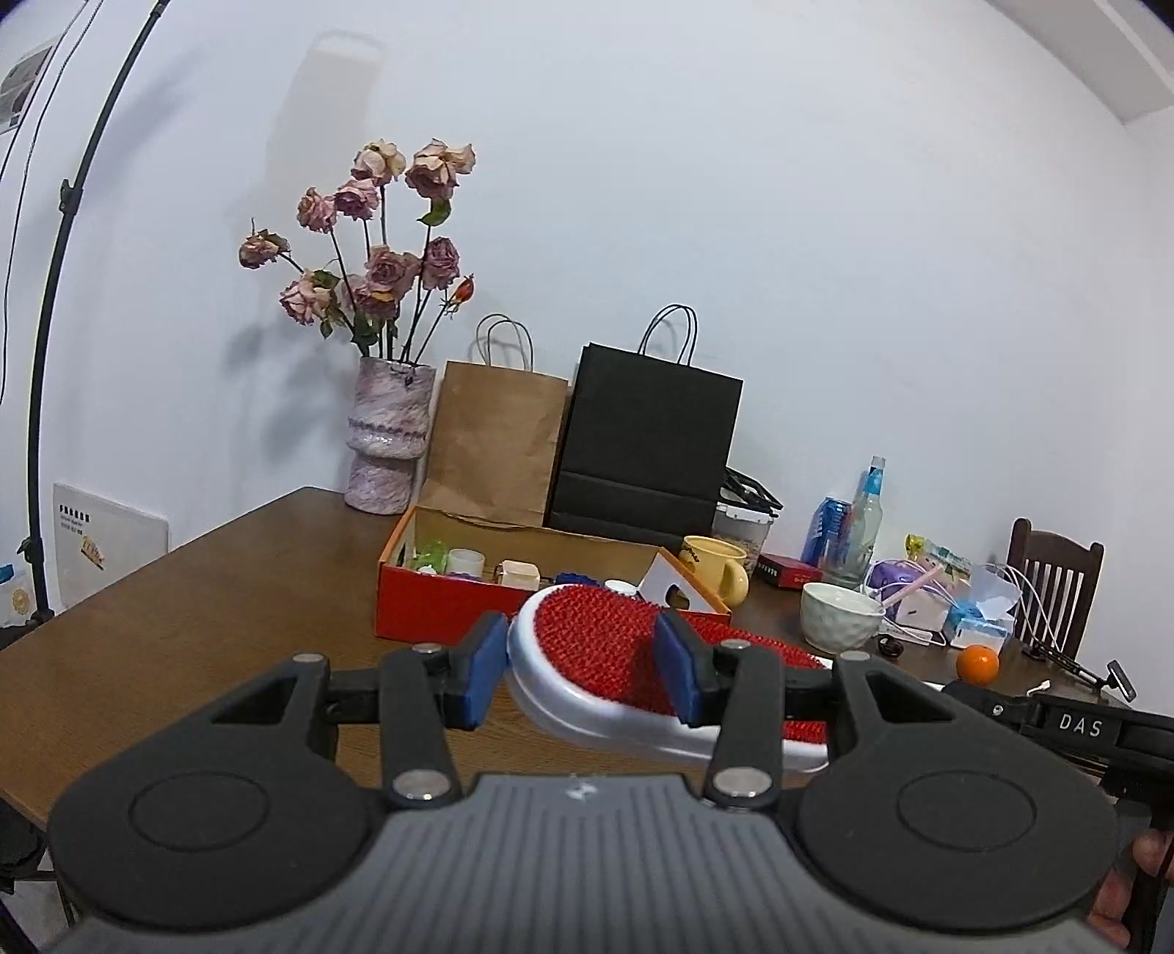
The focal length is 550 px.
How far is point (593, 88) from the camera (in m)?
0.824
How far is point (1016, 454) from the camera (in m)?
1.011
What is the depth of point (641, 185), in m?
0.866
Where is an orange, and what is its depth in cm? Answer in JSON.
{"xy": [976, 660], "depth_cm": 57.0}
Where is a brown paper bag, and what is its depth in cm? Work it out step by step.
Location: (499, 419)
Opposite edges: (435, 416), (557, 440)
Size in the image = √((557 - 435)² + (440 - 416)²) = 124 px
True size ≈ 20.9 cm
Distance = focal length × true size / size in the image = 550 × 20.9 / 124 = 92.7 cm
